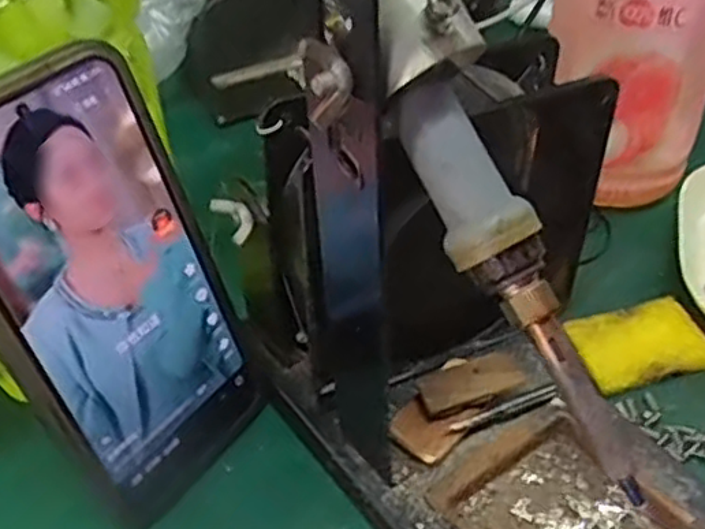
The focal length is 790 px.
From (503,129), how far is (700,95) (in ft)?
0.403

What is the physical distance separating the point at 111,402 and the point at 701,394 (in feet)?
0.769

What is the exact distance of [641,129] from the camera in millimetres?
381

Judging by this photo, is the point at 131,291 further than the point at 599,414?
Yes

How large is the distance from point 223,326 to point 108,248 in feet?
0.197

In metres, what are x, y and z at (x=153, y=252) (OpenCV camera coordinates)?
(-0.068, -0.004, 0.273)

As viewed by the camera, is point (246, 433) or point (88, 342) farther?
point (246, 433)

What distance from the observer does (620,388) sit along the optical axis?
12.81 inches

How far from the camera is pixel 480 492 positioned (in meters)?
0.294

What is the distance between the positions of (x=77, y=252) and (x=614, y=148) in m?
0.260

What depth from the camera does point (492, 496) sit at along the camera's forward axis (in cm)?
29.4

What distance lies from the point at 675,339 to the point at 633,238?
0.073 metres

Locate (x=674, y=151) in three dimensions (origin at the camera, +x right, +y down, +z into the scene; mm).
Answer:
(165, -58, 396)

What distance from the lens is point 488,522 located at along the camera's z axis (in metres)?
0.286

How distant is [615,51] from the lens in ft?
1.179

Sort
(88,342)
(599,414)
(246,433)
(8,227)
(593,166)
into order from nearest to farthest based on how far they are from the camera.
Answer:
(599,414), (8,227), (88,342), (593,166), (246,433)

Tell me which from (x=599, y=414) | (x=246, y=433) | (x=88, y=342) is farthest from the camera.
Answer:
(x=246, y=433)

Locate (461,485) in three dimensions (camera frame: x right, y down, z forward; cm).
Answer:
(3.9, 8.0, 28.7)

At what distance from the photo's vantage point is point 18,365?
24.3 centimetres

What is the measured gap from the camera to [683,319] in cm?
34.8

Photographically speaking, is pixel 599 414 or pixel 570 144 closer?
pixel 599 414

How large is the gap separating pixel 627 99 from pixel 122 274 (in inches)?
9.82

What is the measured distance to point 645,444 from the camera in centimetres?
29.4
